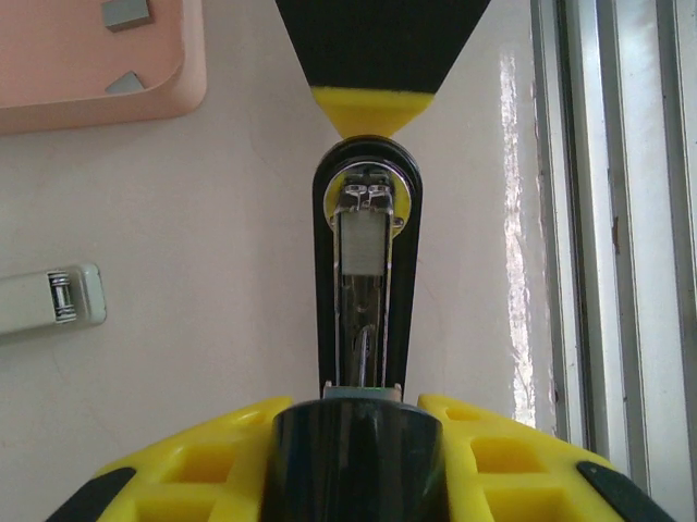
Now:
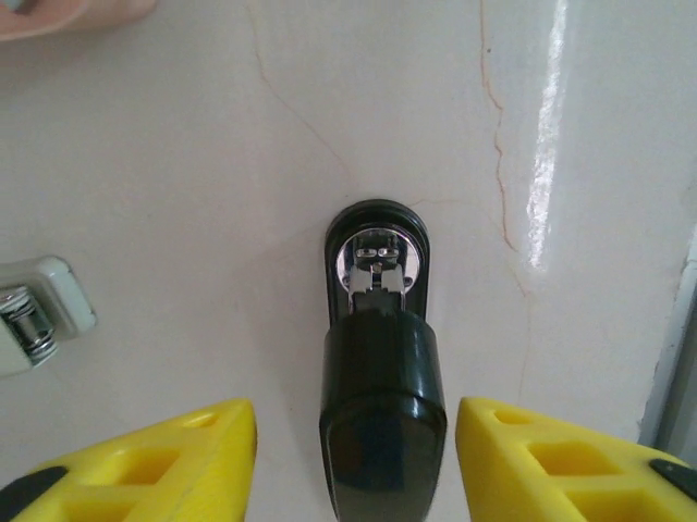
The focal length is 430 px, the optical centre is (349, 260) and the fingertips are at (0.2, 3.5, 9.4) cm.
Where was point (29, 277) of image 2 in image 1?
[71, 270]
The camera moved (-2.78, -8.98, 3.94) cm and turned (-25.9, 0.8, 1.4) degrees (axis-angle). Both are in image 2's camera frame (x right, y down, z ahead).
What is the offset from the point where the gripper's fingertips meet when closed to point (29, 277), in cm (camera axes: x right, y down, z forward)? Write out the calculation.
Match in image 1: (71, 270)
Lens distortion: small
Without the rotation = (71, 270) rotated by (25.9, -0.8, -1.4) degrees = (33, 71)
Disparity in y = 71 - 277 = -206 px
Pixels from centre = 71 - 260 = -189 px
Depth = (focal length * move down - pixels from centre * move ahead) / disparity = (430 * (-8.98) - (-189) * 3.94) / (-206) = (-3861.4 - (-744.66)) / (-206) = -3116.74 / (-206) = 15.1 cm
Right of the camera ≈ -11.4 cm
Down from the camera ≈ 0.6 cm
Offset = (right, down, depth) - fingertips = (-11.4, 0.6, 15.1) - (0.2, 3.5, 9.4) = (-11.6, -2.9, 5.7) cm
Between the fingers? no
